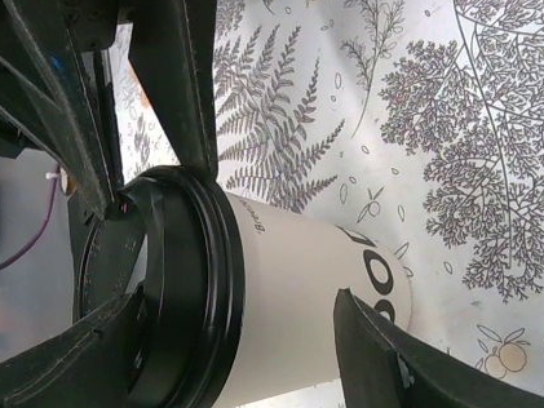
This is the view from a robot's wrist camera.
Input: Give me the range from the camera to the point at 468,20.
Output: Approximately 21.7 centimeters.
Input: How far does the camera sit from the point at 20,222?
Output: I'd say 71.1 centimeters.
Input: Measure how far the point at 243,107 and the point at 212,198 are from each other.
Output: 18.6 centimeters or so.
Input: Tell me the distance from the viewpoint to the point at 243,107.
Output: I'd estimate 32.8 centimeters.
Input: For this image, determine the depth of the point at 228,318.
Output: Around 13.7 centimeters.
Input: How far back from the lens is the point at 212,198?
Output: Maybe 15.2 centimeters.
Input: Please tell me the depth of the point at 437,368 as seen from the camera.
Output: Maybe 9.0 centimeters.
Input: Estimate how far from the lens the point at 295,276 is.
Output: Estimated at 16.3 centimeters.
